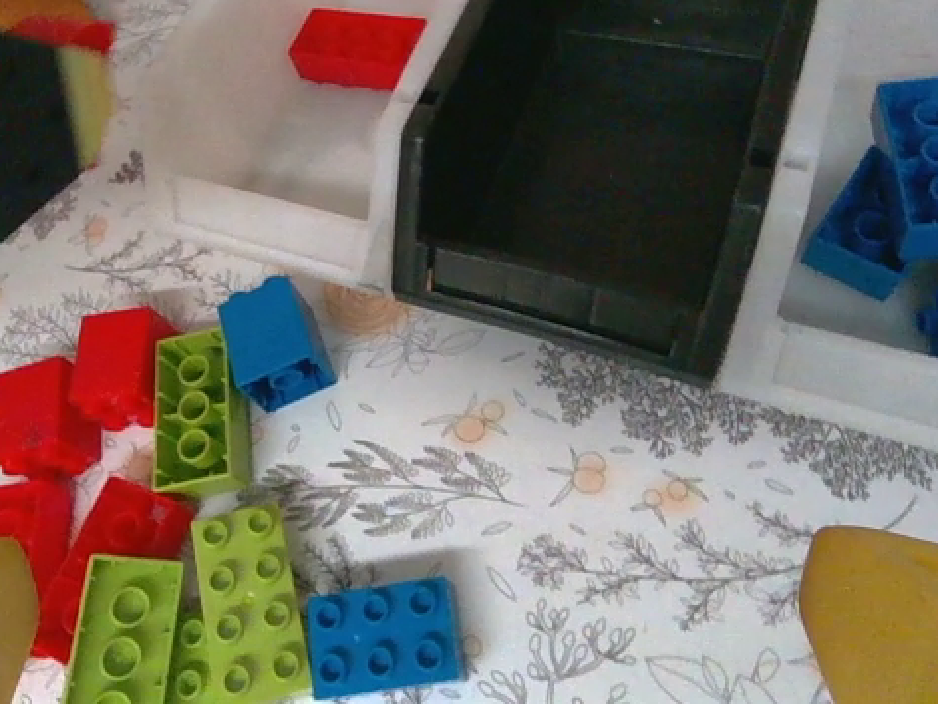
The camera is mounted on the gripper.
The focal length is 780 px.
Operator: Suppose a robot must pull the lime green lego near (259, 667), not push it, so it lines up with the image centre. Which side of the lime green lego near (259, 667) should the gripper hold, left or right?
A: right B: left
Robot: A
Operator: To move the lime green lego near (259, 667) farther from the middle of the picture, which way would it have to go, left or right?
A: right B: left
Robot: B
Operator: If the picture were mirrored top-to-bottom, would the lime green lego near (259, 667) then sit nearer the top edge than the red lego near (344, 48)?
A: yes B: no
Robot: A
